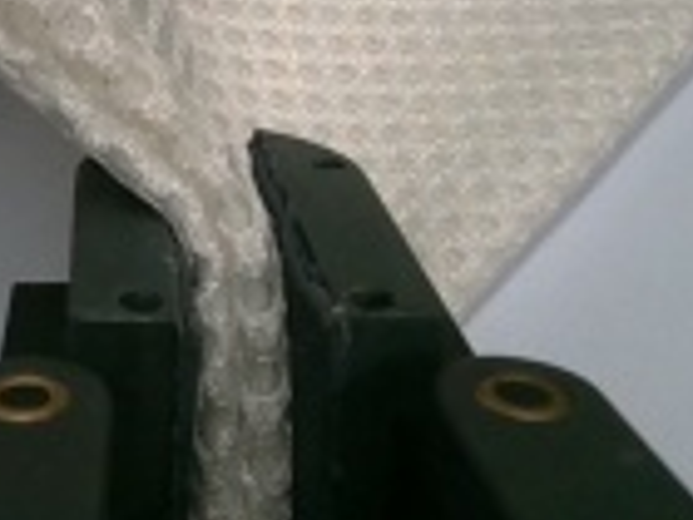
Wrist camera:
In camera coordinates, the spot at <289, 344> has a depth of 7.8 cm.
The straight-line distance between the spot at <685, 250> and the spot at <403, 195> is 3.9 cm.
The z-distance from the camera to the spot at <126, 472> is 7.0 cm.
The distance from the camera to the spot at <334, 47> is 11.1 cm.
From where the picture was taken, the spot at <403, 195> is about 10.8 cm away.
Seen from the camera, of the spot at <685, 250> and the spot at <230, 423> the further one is the spot at <685, 250>.
